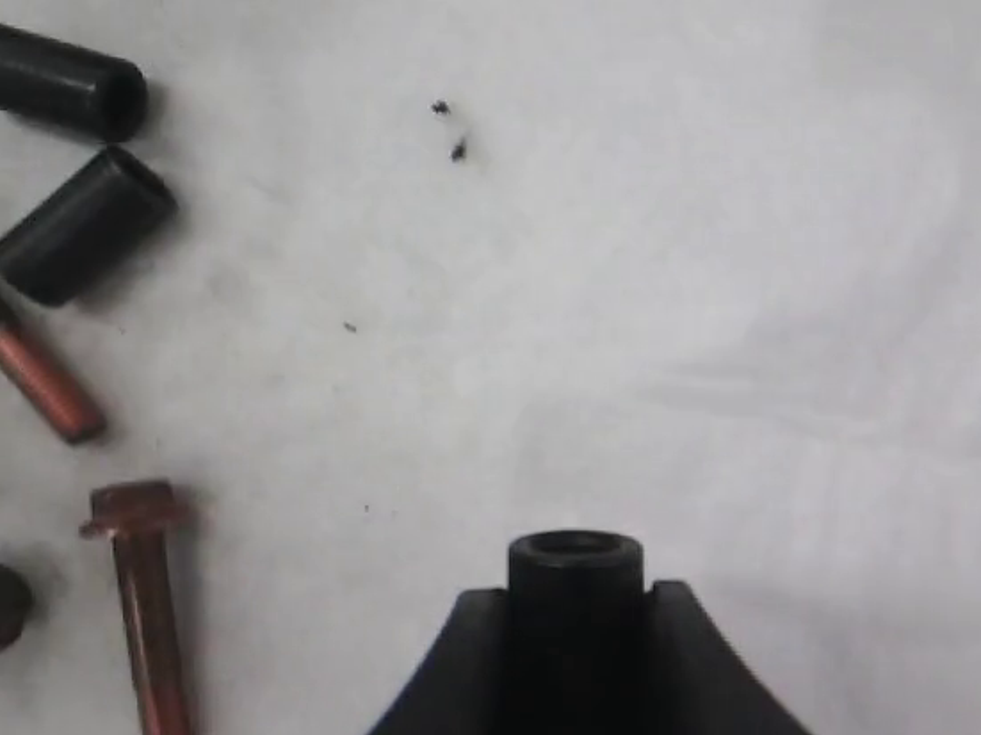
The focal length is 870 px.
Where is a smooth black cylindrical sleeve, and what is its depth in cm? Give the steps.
Location: (113, 203)
Opposite edges: (17, 288), (151, 171)
Span in the image = √((151 - 17)² + (288 - 171)²) = 178 px
True span ≈ 3.6 cm
Distance from the camera = focal length × true span / span in the image = 870 × 3.6 / 178 = 17.6 cm
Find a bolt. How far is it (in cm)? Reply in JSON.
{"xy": [54, 392], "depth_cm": 18.0}
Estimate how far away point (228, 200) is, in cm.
18.4
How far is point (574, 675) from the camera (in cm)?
10.3
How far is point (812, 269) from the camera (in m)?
0.17
